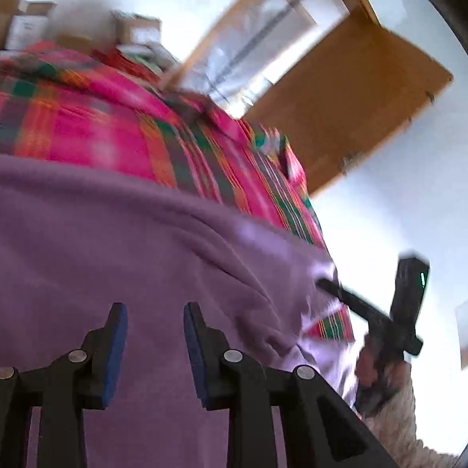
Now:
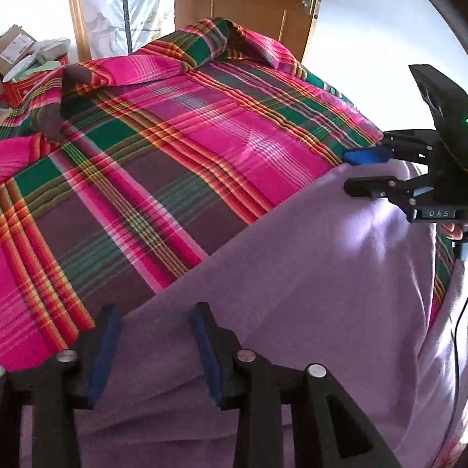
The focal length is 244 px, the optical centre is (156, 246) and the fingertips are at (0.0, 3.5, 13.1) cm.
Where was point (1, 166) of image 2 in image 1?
[149, 107]
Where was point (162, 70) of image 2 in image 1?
[238, 138]
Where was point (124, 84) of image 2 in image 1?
[219, 129]
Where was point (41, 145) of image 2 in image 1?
[171, 118]
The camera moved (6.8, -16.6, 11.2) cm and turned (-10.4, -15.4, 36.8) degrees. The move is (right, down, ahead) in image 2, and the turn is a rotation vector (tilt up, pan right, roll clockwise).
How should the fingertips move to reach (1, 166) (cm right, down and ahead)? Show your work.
Match in image 1: (149, 107)
Lens distortion: too large to triangulate
Estimated depth ≈ 17.8 cm
Right of the camera ≈ -13.9 cm
Down from the camera ≈ -7.1 cm
Offset = (right, down, depth) − fingertips = (-13.9, -7.1, 17.8) − (0.0, 3.5, 13.1) = (-13.9, -10.6, 4.7) cm
Between the fingers? no
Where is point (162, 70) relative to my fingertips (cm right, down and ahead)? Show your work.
Match in image 1: (238, 138)
Lens distortion: large, but it mostly cancels out here
Without the rotation = (238, 138) rotated by (10.4, 15.4, -36.8) degrees = (209, 9)
Parallax in y = 9 − 70 = -61 px
Pixels from centre = 9 − 246 = -237 px
Depth = (focal length × move down − pixels from centre × move ahead) ÷ parallax = (244 × (-16.6) − (-237) × 11.2) ÷ (-61) = (-4050.4 − (-2654.4)) ÷ (-61) = -1396 ÷ (-61) = 22.9 cm
Right of the camera ≈ 0.7 cm
Down from the camera ≈ -20.2 cm
Offset = (right, down, depth) − fingertips = (0.7, -20.2, 22.9) − (0.0, 3.5, 13.1) = (0.7, -23.7, 9.8) cm
Between the fingers? no
